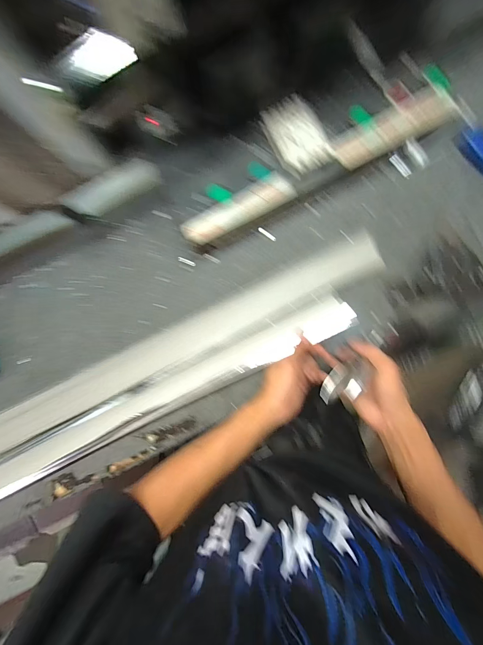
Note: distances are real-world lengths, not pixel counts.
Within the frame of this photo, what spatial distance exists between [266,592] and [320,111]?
55.1 cm

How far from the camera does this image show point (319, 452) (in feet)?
1.273

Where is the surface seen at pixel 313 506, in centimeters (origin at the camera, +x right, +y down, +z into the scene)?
(6.5, 16.5, 26.1)

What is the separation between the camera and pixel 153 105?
442mm

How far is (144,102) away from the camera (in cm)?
43.7

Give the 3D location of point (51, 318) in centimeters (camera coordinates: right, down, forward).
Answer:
(-34.2, -0.7, 52.1)

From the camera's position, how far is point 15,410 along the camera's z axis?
54.2 cm

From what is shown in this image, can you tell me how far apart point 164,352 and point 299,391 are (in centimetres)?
24.5

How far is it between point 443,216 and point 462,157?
0.330 feet

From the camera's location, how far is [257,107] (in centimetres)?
39.6

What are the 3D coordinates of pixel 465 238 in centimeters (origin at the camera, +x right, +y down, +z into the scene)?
(39.5, -14.8, 51.2)

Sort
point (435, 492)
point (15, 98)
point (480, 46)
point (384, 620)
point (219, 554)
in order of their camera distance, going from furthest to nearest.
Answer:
point (480, 46) → point (435, 492) → point (15, 98) → point (219, 554) → point (384, 620)

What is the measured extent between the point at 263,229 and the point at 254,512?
16.72 inches

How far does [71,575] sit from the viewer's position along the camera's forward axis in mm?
259

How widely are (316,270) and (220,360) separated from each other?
23.4 centimetres

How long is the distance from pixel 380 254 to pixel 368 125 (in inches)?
7.80

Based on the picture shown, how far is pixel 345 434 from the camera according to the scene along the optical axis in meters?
0.444

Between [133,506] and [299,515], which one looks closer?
[299,515]

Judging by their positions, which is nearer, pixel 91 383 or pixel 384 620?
pixel 384 620

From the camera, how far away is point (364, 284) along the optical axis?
1.698ft

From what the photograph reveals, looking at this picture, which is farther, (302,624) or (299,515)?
(299,515)

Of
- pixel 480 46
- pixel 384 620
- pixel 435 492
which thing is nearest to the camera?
pixel 384 620

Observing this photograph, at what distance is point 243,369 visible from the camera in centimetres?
47.8
